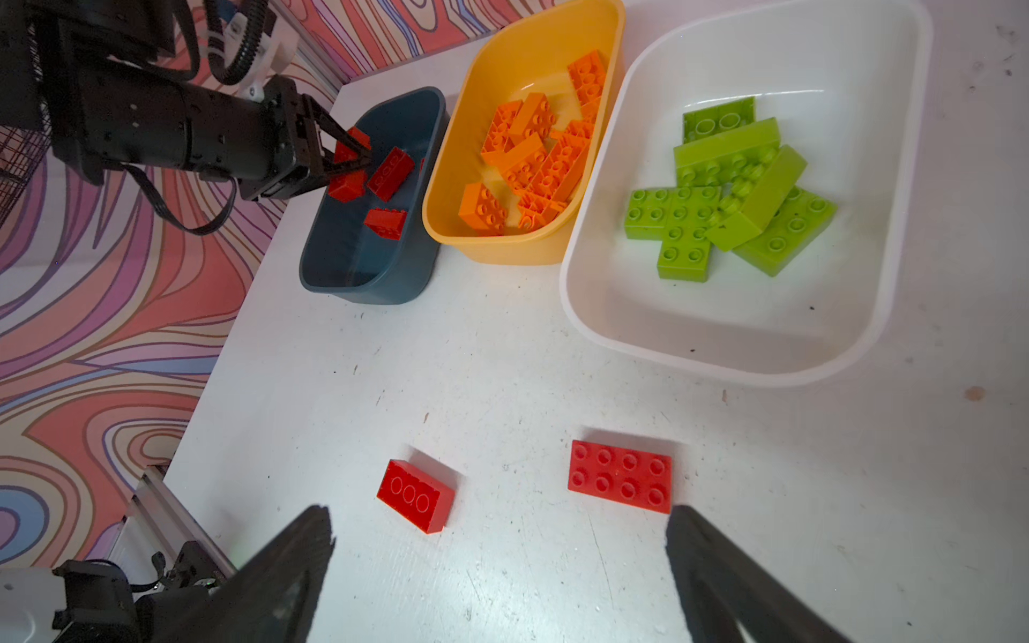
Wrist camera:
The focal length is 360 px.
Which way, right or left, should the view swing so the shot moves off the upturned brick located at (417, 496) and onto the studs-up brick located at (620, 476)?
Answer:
right
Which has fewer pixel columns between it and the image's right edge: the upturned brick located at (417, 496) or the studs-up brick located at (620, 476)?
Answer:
the studs-up brick
